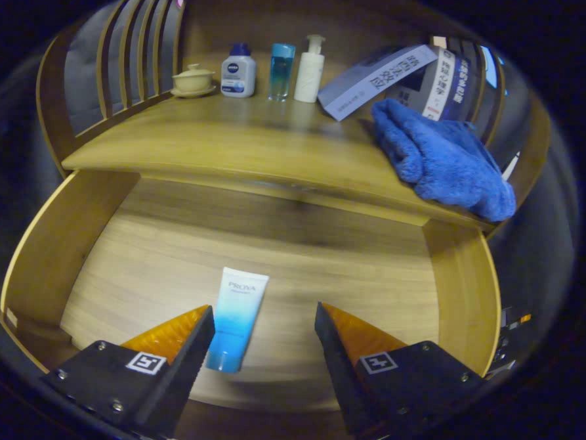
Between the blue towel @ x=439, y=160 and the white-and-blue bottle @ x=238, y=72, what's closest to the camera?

the blue towel

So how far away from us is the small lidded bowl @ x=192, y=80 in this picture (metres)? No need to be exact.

0.27 m.

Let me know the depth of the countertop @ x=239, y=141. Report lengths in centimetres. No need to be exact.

It's about 20 cm away.

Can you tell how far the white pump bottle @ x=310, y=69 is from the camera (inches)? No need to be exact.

I'd estimate 12 in.

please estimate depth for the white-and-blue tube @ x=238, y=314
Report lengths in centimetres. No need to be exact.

Maybe 18 cm.

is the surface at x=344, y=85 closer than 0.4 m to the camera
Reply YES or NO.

YES

